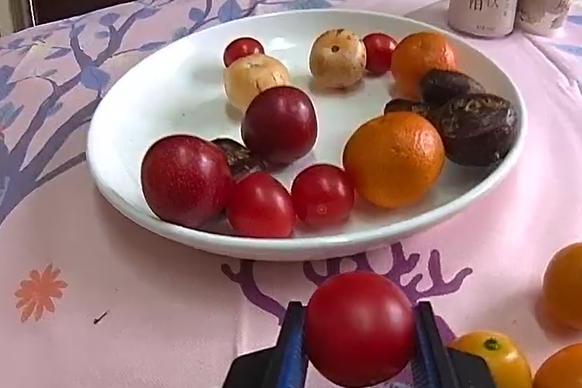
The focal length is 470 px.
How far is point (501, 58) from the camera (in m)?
0.372
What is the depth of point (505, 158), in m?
0.215
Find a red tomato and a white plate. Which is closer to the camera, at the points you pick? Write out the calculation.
Red tomato: pixel (361, 340), depth ≈ 10.7 cm
White plate: pixel (138, 128), depth ≈ 26.3 cm
Compare the depths: 10.7 < 26.3
Answer: red tomato
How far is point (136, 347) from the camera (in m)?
0.173
